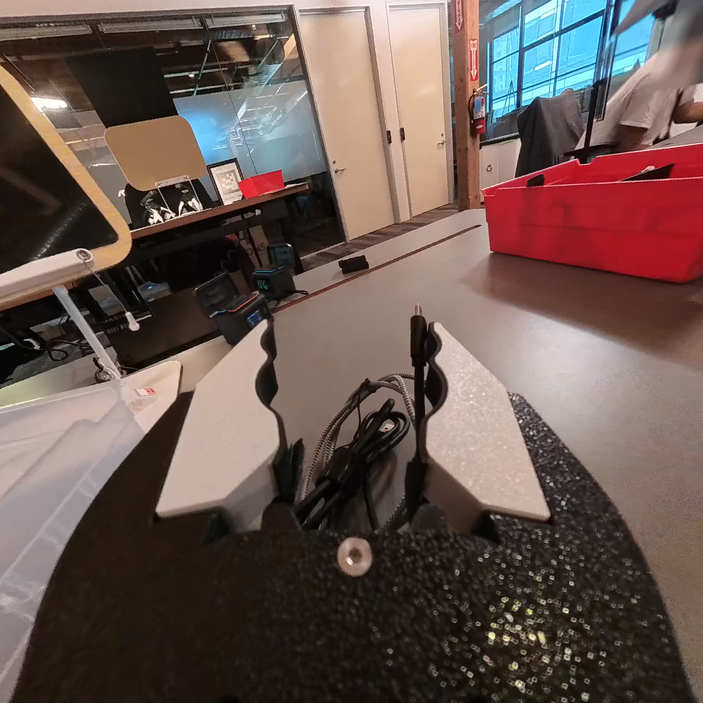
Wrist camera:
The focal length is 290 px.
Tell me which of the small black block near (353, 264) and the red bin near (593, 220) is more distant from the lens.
My answer is the small black block.
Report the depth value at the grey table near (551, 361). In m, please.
It's about 0.259 m away.
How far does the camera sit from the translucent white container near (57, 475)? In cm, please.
Maybe 13.8 cm.
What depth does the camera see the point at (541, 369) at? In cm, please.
Its depth is about 25.4 cm.
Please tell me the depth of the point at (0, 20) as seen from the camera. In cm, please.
223.1 cm.
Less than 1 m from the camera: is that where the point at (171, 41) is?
No
